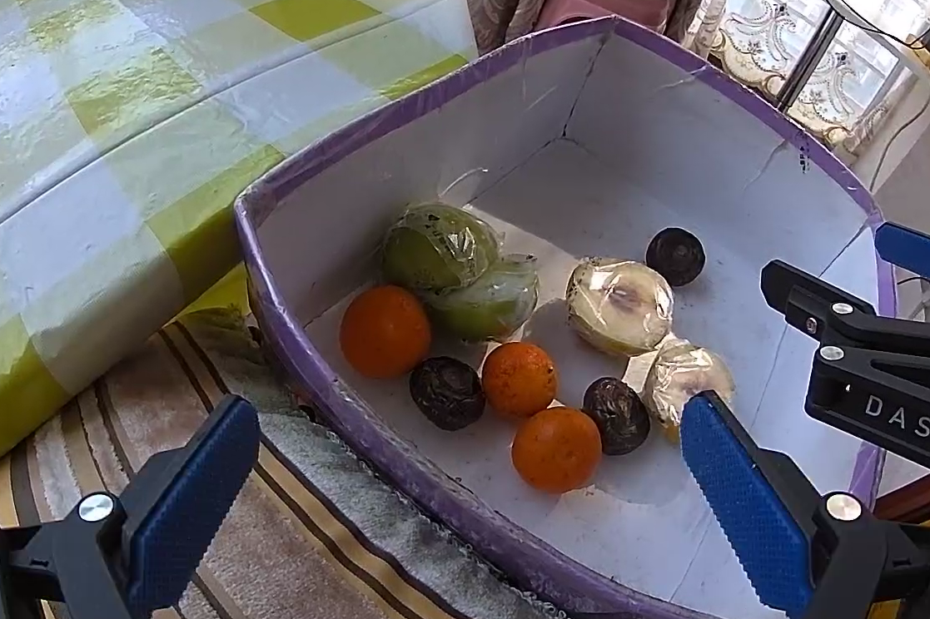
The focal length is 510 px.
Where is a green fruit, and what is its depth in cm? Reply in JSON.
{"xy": [436, 247], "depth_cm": 23.9}
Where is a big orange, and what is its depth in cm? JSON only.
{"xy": [385, 326], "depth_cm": 22.9}
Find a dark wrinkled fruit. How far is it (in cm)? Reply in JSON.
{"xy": [446, 386], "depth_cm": 22.8}
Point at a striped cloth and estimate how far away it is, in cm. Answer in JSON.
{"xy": [108, 7], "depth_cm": 23.0}
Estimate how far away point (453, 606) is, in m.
0.109
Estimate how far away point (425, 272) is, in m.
0.243
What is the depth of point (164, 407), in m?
0.139
